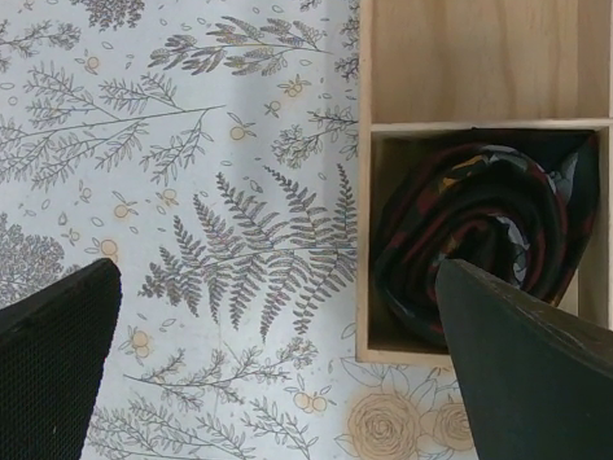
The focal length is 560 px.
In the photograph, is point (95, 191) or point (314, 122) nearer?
point (314, 122)

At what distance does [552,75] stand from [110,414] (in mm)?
324

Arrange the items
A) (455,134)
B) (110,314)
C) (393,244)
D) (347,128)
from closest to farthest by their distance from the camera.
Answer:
(110,314) < (393,244) < (455,134) < (347,128)

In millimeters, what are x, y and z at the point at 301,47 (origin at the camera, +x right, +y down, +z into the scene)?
(-3, -107, 324)

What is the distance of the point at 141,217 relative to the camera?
0.342m

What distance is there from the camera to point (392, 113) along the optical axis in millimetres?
311

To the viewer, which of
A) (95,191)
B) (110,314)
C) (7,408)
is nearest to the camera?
(7,408)

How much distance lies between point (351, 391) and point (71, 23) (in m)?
0.287

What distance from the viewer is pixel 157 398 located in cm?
34.3

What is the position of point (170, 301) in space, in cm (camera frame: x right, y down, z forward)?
(-8.3, 4.3, 34.1)

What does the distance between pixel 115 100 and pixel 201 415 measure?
201mm

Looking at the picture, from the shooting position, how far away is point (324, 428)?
12.86 inches

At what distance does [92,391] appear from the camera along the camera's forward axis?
12.9cm

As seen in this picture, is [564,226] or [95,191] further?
[95,191]

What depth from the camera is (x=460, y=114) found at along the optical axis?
1.002ft

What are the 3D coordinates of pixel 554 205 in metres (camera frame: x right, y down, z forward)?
(0.106, -0.011, 0.244)

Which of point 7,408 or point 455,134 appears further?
point 455,134

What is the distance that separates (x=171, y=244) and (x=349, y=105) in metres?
0.135

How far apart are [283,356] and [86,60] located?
223mm

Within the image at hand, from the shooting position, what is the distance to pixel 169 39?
33.7 cm

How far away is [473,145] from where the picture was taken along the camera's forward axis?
0.835 ft

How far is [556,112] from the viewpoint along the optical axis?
0.297 meters

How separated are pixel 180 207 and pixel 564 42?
0.765 feet
